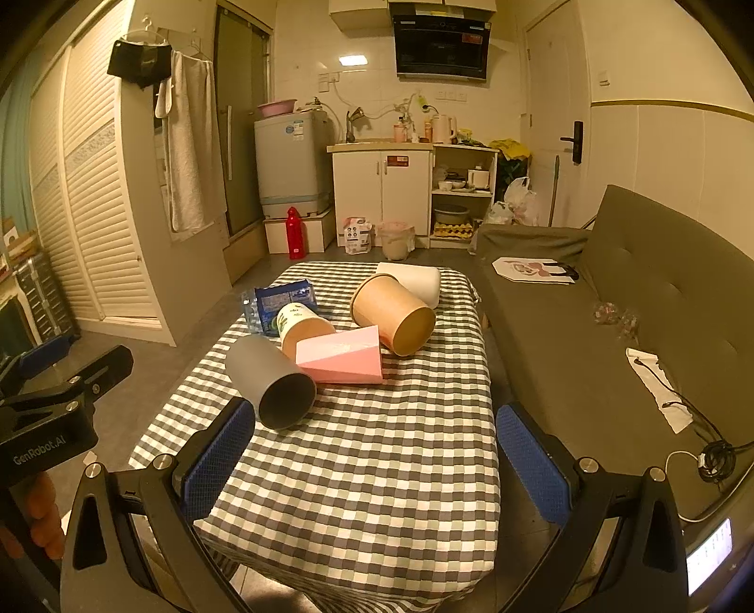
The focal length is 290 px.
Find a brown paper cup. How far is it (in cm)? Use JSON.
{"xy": [381, 303], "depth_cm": 36.0}
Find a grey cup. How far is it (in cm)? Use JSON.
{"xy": [281, 392], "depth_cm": 30.3}
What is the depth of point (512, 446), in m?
0.088
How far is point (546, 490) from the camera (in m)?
0.063
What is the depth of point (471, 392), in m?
0.316
